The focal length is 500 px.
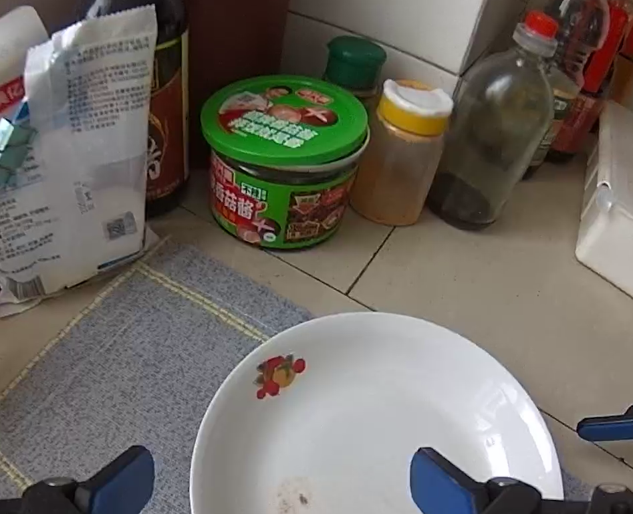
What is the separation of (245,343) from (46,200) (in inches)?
5.39

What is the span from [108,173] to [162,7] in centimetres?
9.8

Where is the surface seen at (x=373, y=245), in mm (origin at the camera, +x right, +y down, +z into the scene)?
(40, -8, 350)

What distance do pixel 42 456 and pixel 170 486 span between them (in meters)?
0.07

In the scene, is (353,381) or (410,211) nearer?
(353,381)

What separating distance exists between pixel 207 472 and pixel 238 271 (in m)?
0.14

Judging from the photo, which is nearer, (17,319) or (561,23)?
(17,319)

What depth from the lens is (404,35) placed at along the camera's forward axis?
0.34 metres

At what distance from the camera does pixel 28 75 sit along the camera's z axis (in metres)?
0.20

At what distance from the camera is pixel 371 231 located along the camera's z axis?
360 millimetres

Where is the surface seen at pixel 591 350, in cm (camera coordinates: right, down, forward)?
(20.5, 6.1, 32.4)

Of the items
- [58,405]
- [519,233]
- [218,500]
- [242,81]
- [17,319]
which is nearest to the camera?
[218,500]

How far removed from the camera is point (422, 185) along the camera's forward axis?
0.35m

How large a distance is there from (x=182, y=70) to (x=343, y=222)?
156mm

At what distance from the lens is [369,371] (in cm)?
26.3

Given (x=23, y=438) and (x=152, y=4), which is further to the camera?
(x=152, y=4)

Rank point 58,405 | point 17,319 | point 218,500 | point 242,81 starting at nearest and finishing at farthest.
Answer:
point 218,500
point 58,405
point 17,319
point 242,81

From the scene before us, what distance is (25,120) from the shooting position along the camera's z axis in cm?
20.8

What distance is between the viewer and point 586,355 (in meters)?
0.32

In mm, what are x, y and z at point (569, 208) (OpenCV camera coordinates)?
(246, -54, 442)

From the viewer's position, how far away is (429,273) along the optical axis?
0.34 meters

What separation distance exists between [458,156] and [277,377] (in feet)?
0.68

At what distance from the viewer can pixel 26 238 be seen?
0.24 metres
